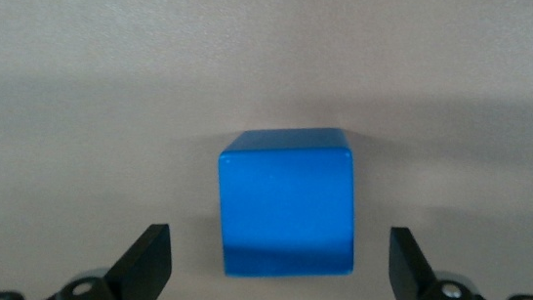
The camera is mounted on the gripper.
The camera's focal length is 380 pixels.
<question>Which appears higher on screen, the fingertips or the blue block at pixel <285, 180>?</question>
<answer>the blue block at pixel <285, 180></answer>
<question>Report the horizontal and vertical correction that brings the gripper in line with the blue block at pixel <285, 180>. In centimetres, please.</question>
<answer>0.2 centimetres to the right / 3.3 centimetres up</answer>
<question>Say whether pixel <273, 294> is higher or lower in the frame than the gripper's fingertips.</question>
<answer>lower</answer>
